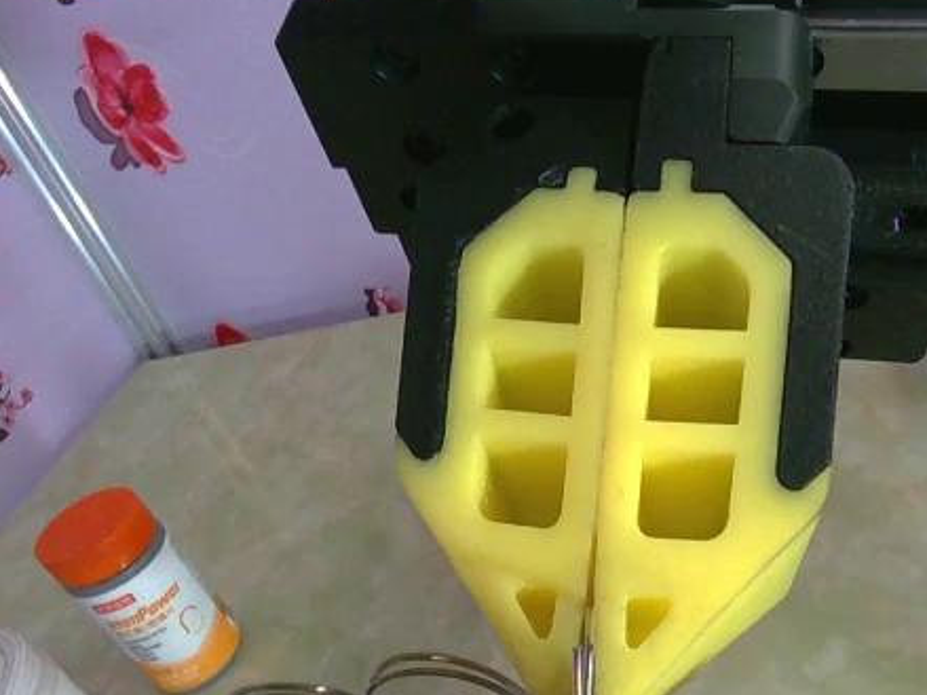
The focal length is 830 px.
<question>how long the pill bottle at pixel [104, 548] in real life
A rough figure will do.</question>
<answer>11 cm.</answer>
<question>Compute the depth of the pill bottle at pixel [104, 548] in camera coordinates. A rough figure will do.</question>
<answer>39 cm.</answer>
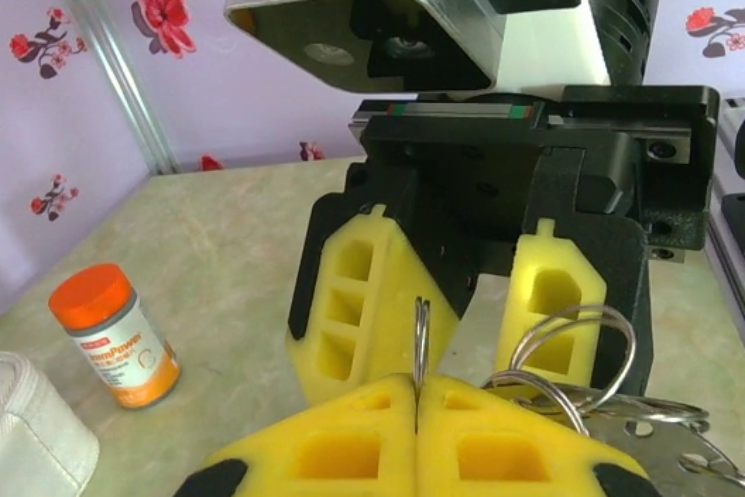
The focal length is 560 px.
<question>how long the orange-capped pill bottle at pixel [98, 308] in real life
A rough figure will do.</question>
<answer>12 cm.</answer>
<question>Compute the depth of the orange-capped pill bottle at pixel [98, 308] in camera coordinates. A rough figure will do.</question>
<answer>38 cm.</answer>
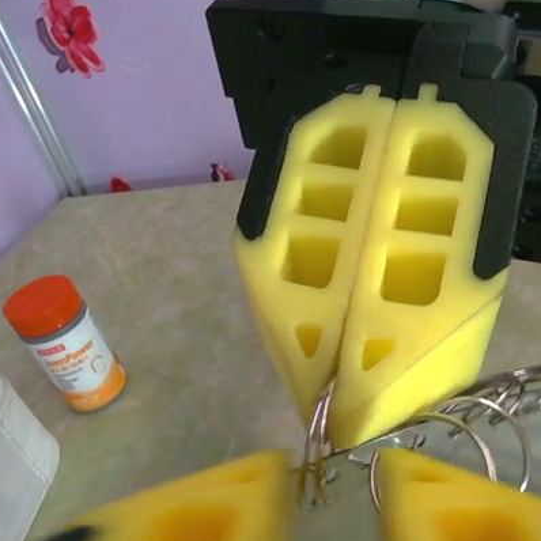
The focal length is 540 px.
<question>Compute the depth of the pill bottle at pixel [46, 311] in camera coordinates. A rough figure will do.</question>
<answer>38 cm.</answer>
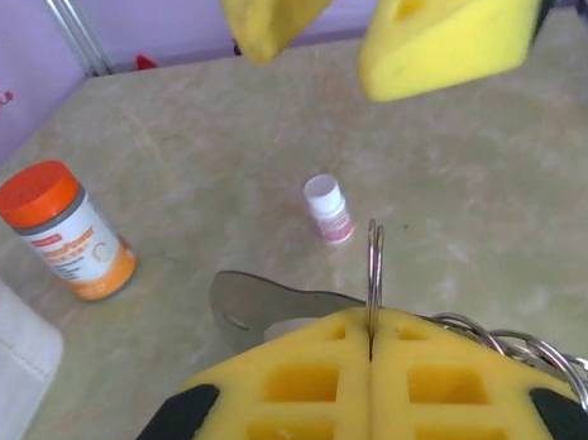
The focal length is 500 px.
<question>Compute the depth of the orange-capped pill bottle at pixel [43, 200] in camera coordinates. A rough figure will do.</question>
<answer>34 cm.</answer>
